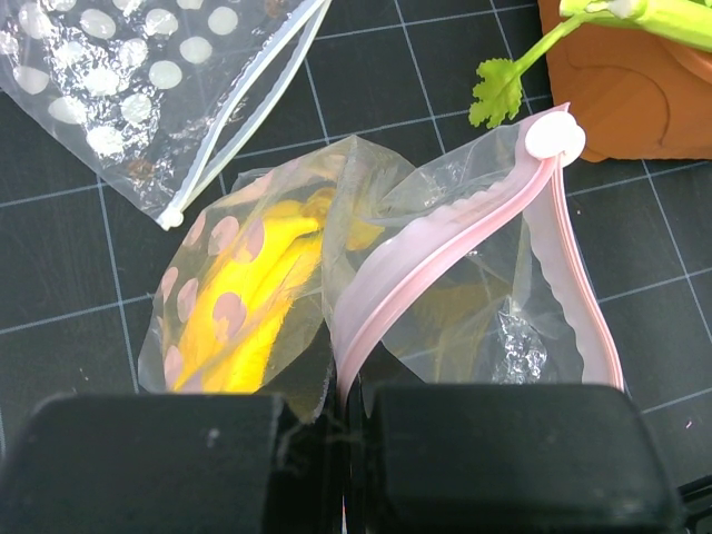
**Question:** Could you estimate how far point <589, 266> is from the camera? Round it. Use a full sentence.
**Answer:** The estimated depth of point <589, 266> from the camera is 42 centimeters.

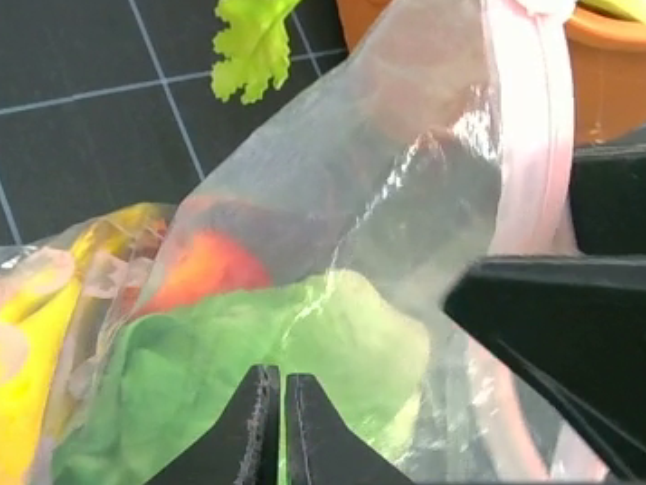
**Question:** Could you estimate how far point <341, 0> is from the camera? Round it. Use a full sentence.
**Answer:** The estimated depth of point <341, 0> from the camera is 46 centimeters.

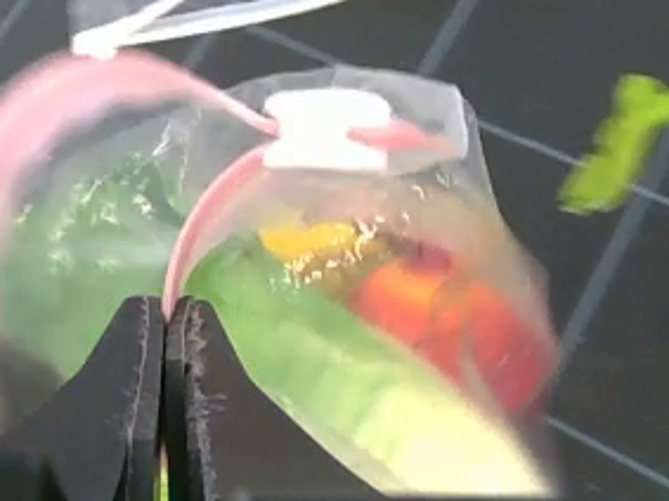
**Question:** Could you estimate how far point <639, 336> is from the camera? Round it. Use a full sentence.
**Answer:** The estimated depth of point <639, 336> from the camera is 39 centimeters.

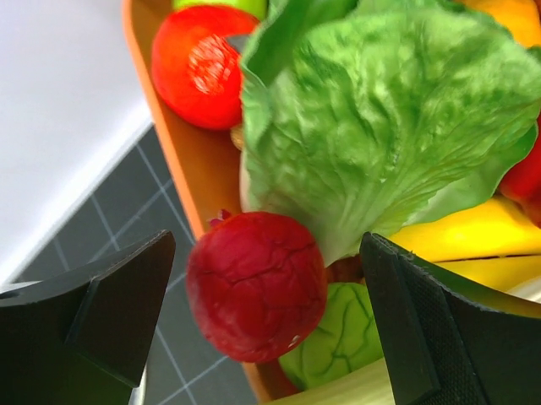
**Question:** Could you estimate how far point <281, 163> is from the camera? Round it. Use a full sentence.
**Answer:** The estimated depth of point <281, 163> from the camera is 15 centimeters.

